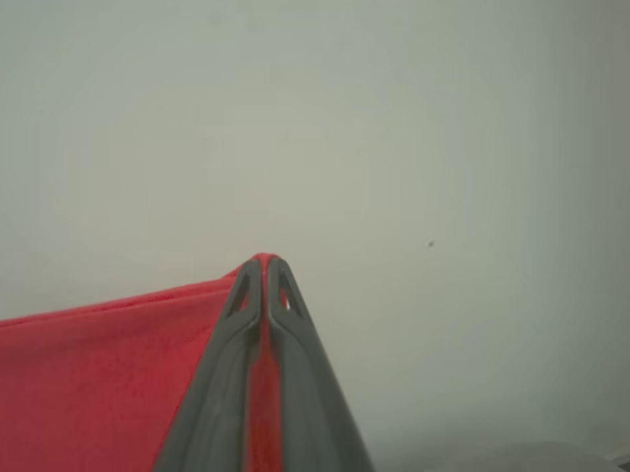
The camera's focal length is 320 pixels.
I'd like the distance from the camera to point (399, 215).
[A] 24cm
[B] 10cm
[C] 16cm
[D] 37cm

D

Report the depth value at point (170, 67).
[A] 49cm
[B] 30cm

B

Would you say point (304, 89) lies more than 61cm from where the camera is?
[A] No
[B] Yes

A

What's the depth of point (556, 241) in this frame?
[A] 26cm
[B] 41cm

B

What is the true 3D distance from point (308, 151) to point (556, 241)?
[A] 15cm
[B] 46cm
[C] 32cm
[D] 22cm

C

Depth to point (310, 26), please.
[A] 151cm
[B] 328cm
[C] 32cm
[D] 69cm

C

